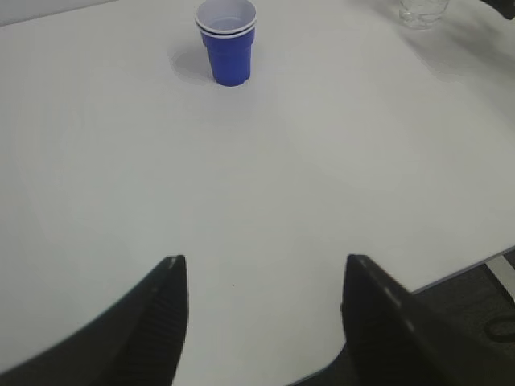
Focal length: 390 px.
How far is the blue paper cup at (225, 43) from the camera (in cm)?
44.6
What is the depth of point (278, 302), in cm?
35.1
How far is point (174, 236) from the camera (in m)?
0.391
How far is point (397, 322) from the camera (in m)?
0.086
